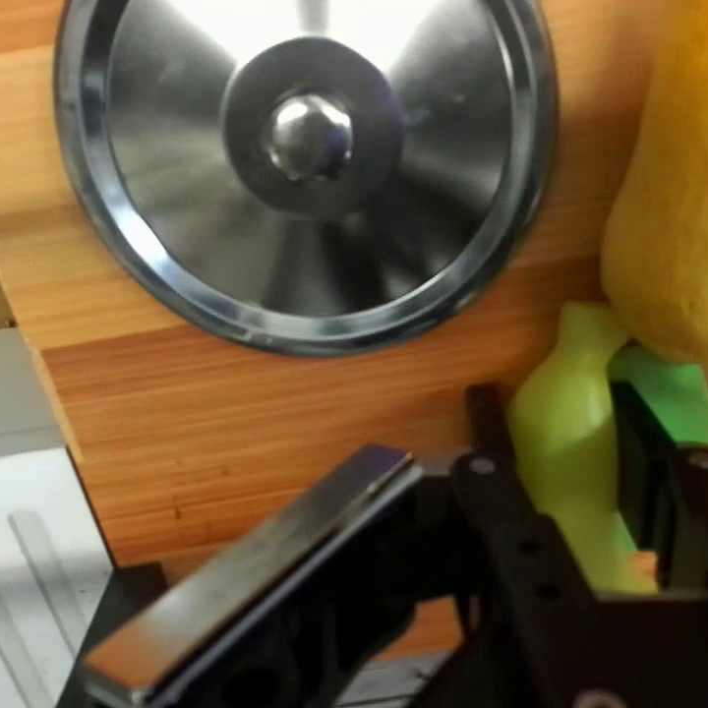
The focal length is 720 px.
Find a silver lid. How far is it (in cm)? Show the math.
Location: (308, 136)
Endpoints: (71, 177), (544, 177)
Size in the image = 544 - 71 = 473 px
Real size ≈ 9.9 cm
Depth = focal length * real size / size in the image = 720 * 9.9 / 473 = 15.1 cm
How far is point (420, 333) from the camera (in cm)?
17.0
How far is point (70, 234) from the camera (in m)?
0.157
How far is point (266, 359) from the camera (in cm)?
17.3
